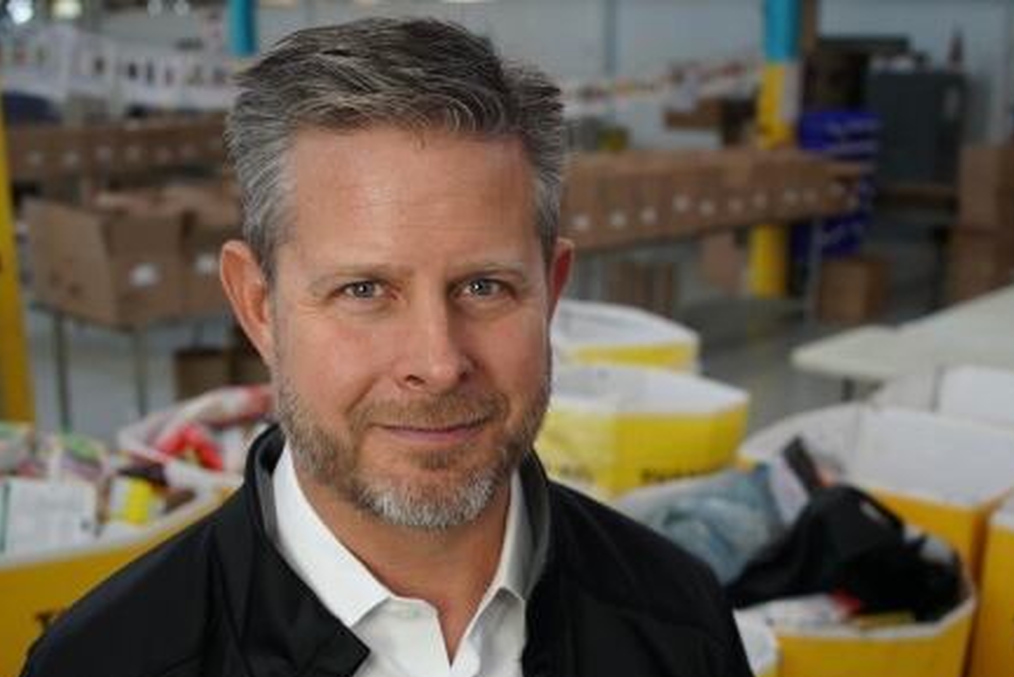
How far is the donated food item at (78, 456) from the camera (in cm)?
280.1
